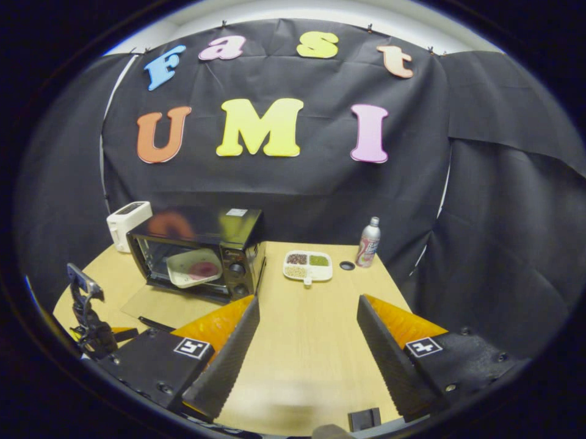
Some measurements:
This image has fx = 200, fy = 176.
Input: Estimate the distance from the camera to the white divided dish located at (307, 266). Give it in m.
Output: 0.613 metres
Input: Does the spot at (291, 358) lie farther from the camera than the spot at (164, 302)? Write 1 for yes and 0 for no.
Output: 0
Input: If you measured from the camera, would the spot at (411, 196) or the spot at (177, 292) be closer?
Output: the spot at (177, 292)
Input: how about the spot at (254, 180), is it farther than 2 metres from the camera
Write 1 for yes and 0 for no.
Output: 0
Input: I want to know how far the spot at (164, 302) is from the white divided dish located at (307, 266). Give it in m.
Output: 0.466 metres
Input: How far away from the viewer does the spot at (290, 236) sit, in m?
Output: 0.849 metres
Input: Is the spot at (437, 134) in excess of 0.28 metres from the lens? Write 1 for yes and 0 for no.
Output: 1
